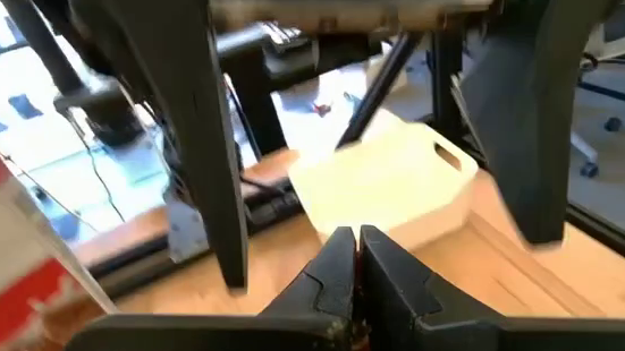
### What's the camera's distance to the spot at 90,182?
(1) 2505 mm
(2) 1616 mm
1

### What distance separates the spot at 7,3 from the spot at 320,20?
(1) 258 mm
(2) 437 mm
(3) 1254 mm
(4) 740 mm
4

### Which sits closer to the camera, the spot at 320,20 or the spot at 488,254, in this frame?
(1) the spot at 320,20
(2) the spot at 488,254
1

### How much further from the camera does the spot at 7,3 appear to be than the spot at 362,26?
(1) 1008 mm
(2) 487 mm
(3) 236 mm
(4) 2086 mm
2

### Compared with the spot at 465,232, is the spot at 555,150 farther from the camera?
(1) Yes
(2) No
2

